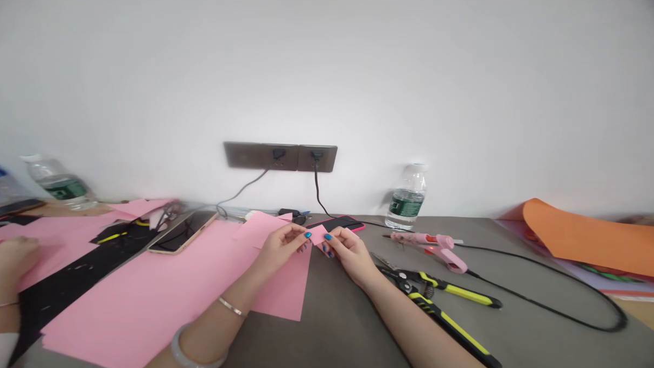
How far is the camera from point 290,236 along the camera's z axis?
1.078 ft

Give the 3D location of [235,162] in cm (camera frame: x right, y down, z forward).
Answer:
(-21.4, -6.9, 36.2)

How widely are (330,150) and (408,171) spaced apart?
0.632 ft

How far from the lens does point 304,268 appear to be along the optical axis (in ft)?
1.055

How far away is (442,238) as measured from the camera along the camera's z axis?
0.350 meters

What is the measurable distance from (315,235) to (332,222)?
146 millimetres

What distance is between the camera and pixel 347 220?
0.464m

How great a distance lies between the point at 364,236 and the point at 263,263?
0.840 feet

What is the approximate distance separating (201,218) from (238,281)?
0.367 metres

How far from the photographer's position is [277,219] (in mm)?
419

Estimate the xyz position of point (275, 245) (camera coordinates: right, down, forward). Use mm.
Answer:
(-89, 140, 279)

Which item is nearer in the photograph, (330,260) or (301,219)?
(330,260)

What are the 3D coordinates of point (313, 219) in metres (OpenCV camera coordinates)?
(-0.039, 0.131, 0.471)

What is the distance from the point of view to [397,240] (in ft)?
1.325

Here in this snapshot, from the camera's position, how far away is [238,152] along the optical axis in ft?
1.144

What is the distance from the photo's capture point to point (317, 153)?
1.191 ft

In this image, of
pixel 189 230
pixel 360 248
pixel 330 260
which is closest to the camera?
pixel 360 248

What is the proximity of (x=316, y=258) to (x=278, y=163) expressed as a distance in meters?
0.285

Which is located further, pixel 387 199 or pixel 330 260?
pixel 387 199

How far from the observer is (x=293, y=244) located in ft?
0.945

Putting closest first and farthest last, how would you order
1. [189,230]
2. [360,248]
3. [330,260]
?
[360,248] < [330,260] < [189,230]

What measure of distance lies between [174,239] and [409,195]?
1.989ft

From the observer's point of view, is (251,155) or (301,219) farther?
(301,219)
